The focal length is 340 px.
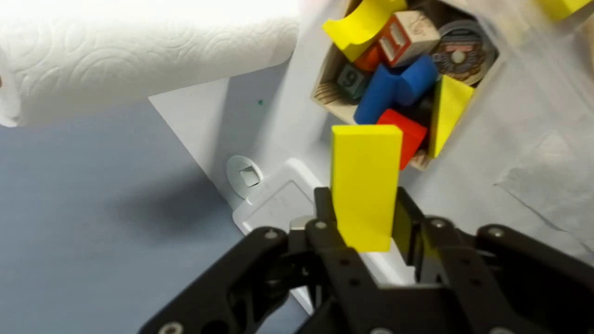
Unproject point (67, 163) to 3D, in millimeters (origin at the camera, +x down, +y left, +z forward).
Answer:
(-8, 328, 486)

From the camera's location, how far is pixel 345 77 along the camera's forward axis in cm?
33.9

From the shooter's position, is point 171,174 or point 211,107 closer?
point 211,107

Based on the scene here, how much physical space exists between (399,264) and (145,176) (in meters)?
0.404

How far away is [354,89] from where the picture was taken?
0.338 metres

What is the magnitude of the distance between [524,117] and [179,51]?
0.974ft

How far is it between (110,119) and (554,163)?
0.595 meters

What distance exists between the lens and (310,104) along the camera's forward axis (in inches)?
16.63

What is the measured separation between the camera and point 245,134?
50.9 cm

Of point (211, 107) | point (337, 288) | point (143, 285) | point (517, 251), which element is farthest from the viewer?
point (211, 107)

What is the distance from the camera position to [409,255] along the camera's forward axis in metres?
0.139

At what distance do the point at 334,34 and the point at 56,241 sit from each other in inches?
16.56

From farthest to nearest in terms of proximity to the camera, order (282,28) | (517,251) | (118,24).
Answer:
(282,28) > (118,24) > (517,251)

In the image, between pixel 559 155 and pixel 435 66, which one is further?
pixel 559 155

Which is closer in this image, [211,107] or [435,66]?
[435,66]

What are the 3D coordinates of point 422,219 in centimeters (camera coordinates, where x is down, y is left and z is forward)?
(2.0, -4.8, 13.2)

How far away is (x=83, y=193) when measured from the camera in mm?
478

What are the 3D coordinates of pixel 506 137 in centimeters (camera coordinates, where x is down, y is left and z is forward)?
(-2.9, -19.1, 31.3)

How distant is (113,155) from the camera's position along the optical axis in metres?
0.529

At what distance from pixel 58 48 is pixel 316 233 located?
19.3cm

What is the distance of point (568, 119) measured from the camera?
0.922 feet

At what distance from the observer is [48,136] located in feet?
1.603

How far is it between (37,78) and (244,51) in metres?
0.179
